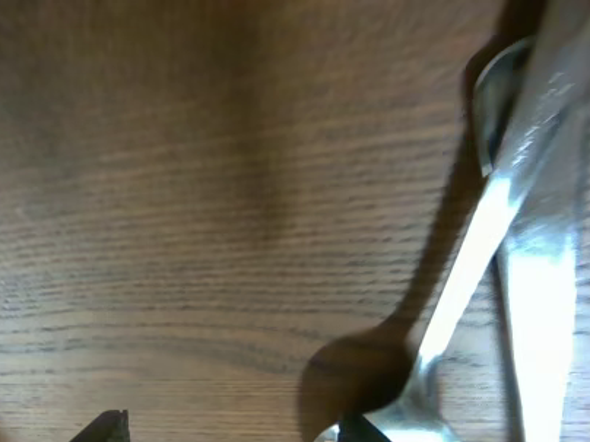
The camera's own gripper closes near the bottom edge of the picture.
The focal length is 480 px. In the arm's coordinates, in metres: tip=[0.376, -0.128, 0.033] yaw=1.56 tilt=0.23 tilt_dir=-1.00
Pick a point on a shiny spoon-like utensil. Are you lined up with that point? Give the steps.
Shiny spoon-like utensil: at (580, 24)
Where the gripper would land: (258, 307)
Offset right in the picture ~ 0.054 m
Offset up in the picture ~ 0.072 m
Picture right, in the arm's axes = (cos(yaw), sin(yaw)) = (cos(1.56), sin(1.56)) = (0.011, 1.000)
Picture up, in the arm's axes = (-sin(yaw), cos(yaw)) = (-1.000, 0.011)
Move = offset right * picture right + offset up * picture up = 0.054 * (0.011, 1.000) + 0.072 * (-1.000, 0.011) = (-0.071, 0.055) m
Goal = tip + move = (0.376, -0.128) + (-0.071, 0.055) = (0.305, -0.073) m
Length of the move = sqrt((-0.071)**2 + 0.055**2) = 0.090 m
Lined up (within 0.02 m)? 0.090 >= 0.02, so no
